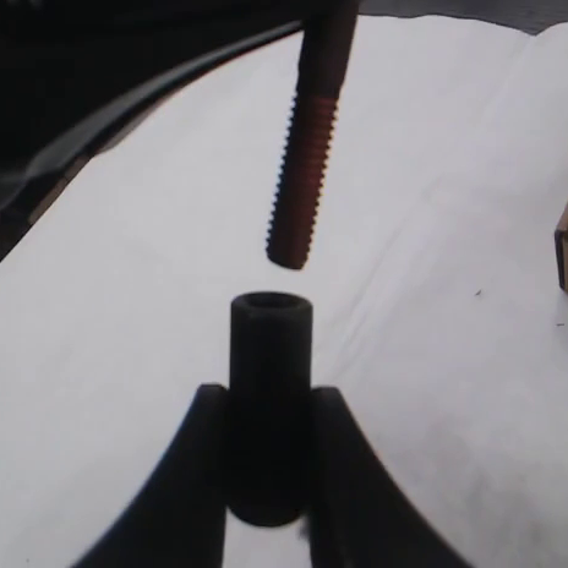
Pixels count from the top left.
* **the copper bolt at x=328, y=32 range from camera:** 11.4 cm
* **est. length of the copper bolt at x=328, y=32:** 5.0 cm
